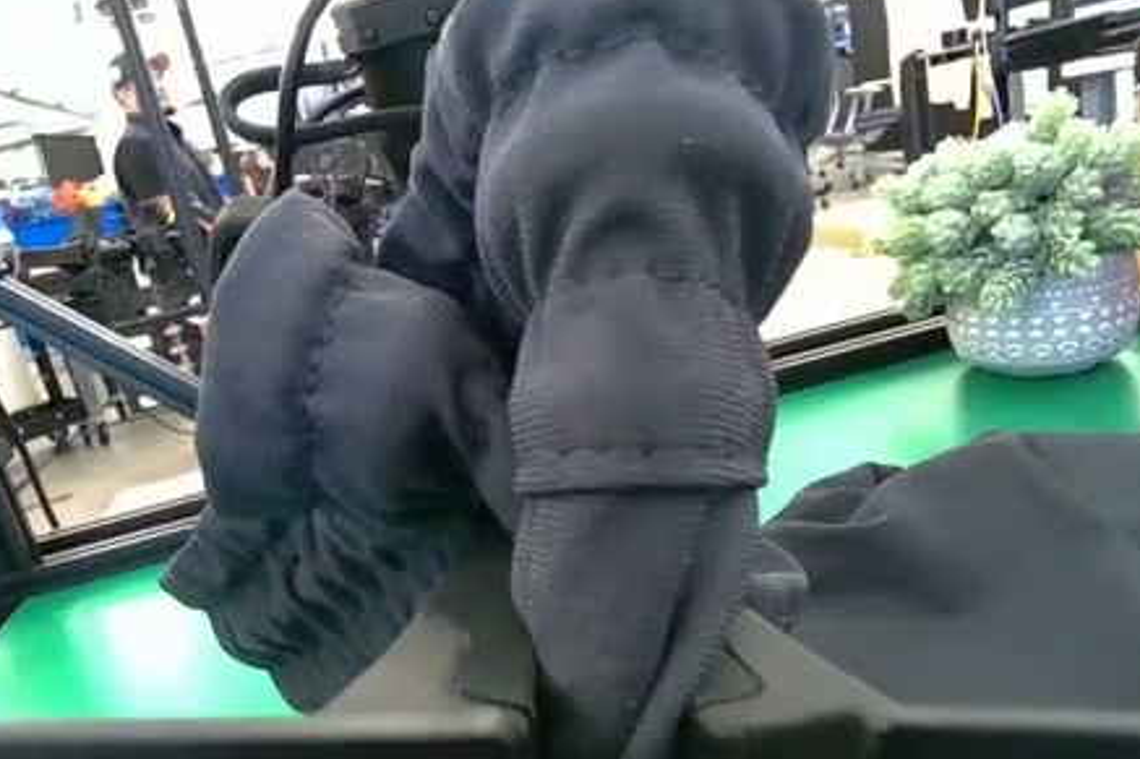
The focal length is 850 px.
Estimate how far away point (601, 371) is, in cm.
7.4
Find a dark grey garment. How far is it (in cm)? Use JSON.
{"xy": [1063, 569], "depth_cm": 27.9}
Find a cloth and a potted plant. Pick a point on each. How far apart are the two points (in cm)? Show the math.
Cloth: at (640, 230), depth ≈ 7.7 cm
Potted plant: at (1029, 207), depth ≈ 43.4 cm
Difference across the image ≈ 29.1 cm
Depth difference = 43.4 - 7.7 = 35.7 cm
Total distance = sqrt(difference across the image^2 + depth difference^2) = sqrt(29.1^2 + 35.7^2) = 46.1 cm
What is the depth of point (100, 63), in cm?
355.7
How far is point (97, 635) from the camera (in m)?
0.445
